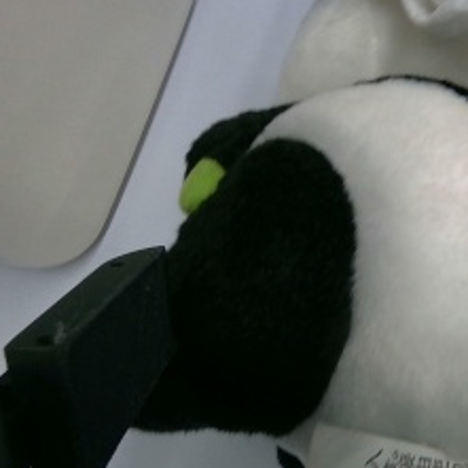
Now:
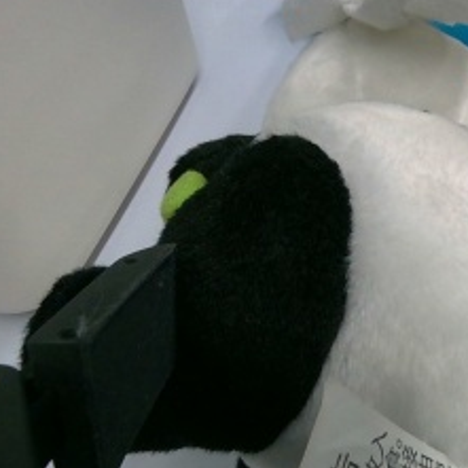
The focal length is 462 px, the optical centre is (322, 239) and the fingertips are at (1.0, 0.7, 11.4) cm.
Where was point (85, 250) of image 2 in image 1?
[104, 205]
